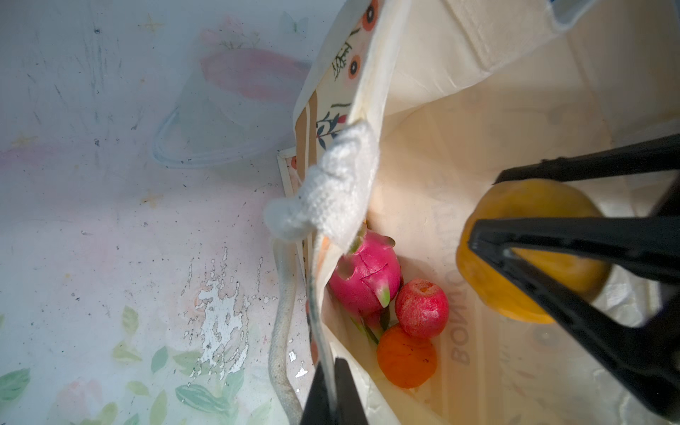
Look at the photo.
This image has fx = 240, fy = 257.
> Could you figure out which of the yellow-orange fruit at (533, 205) and the red apple at (421, 309) is farther away?
The red apple
> What's the camera depth reading for the spot at pixel (312, 292)?
~8.4 cm
> Say whether the pink dragon fruit at (364, 275) sits closer to the lens than the spot at pixel (132, 227) does.
Yes
